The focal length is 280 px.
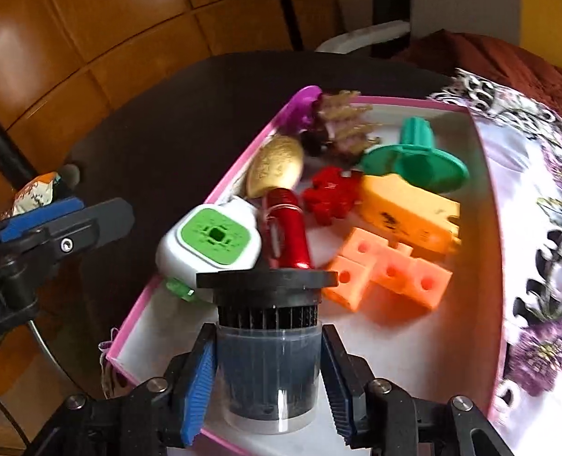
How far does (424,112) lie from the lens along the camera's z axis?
0.234m

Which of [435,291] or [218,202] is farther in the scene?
[218,202]

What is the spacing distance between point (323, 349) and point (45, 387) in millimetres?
1109

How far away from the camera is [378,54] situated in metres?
0.726

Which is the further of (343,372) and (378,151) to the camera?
(378,151)

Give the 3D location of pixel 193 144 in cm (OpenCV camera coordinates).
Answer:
(-10.9, -10.7, 33.5)

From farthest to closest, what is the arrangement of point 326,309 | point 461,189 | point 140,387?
point 461,189 > point 326,309 > point 140,387

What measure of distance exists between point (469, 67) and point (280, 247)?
614 millimetres

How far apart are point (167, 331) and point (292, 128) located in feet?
0.757

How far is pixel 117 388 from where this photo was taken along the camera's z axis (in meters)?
0.150

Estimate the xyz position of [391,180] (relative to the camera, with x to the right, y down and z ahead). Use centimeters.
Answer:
(7.0, -3.1, 16.9)

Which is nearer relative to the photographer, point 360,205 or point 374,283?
point 374,283

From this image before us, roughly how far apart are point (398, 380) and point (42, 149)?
3.021ft

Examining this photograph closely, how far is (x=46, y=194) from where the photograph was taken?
0.364 m

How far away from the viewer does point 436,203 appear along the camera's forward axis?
5.99 inches

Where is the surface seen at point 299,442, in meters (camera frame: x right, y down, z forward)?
(0.010, 0.101, 0.106)

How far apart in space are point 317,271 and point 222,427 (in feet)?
0.319

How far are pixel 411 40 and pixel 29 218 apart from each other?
106.1 centimetres

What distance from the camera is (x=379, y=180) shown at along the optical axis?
0.171 metres

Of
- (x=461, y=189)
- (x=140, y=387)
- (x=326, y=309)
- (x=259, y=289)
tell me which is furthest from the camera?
(x=461, y=189)

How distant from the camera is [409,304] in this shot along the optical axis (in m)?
0.140

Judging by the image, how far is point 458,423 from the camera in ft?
0.171

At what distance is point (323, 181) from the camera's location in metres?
0.199
